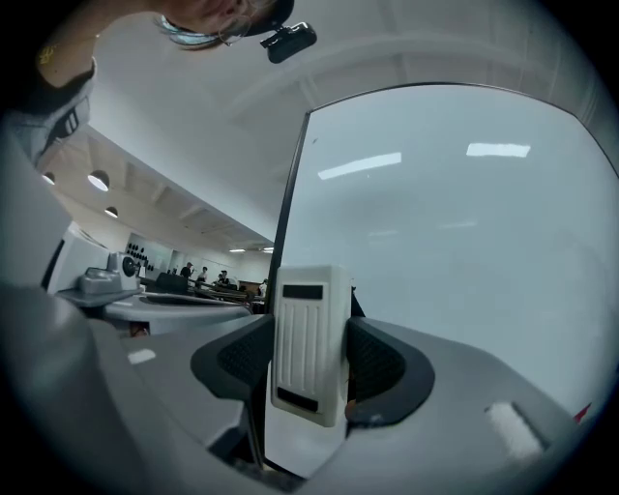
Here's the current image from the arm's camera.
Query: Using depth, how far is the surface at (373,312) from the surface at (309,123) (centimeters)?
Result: roughly 55.1 cm
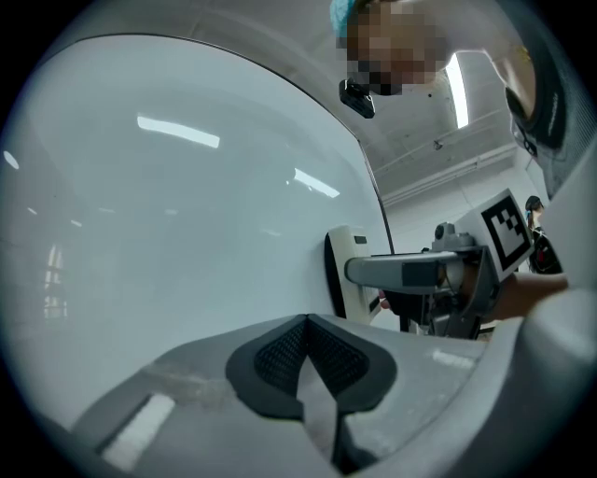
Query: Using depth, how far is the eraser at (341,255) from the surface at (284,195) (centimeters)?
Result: roughly 9.1 cm
